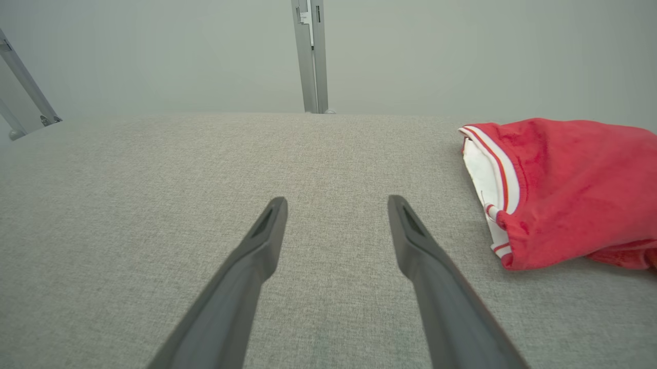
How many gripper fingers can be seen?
There are two gripper fingers in view.
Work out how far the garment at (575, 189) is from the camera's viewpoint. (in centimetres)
16.9 centimetres, roughly.
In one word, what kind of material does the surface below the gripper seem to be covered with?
Fabric
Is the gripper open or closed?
Open
